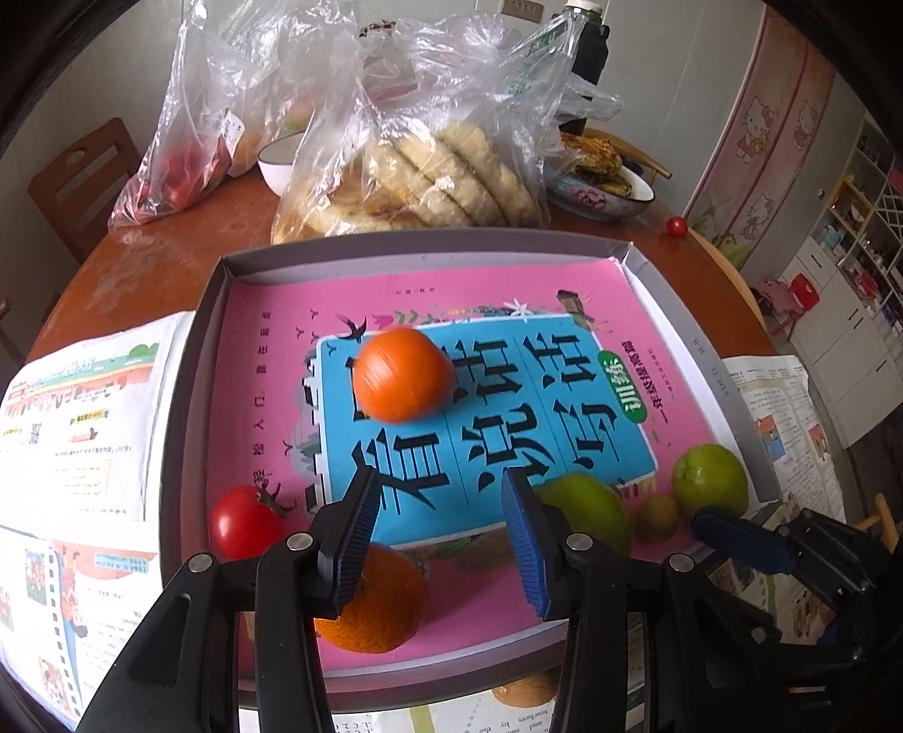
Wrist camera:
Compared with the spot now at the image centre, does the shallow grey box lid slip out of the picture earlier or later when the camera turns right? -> later
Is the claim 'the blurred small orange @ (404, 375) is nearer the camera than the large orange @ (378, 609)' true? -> no
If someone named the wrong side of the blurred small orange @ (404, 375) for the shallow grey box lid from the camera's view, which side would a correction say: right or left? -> right
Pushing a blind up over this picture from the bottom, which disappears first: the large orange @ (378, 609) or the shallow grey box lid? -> the large orange
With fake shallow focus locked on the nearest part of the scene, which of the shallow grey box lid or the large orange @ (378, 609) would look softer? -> the shallow grey box lid
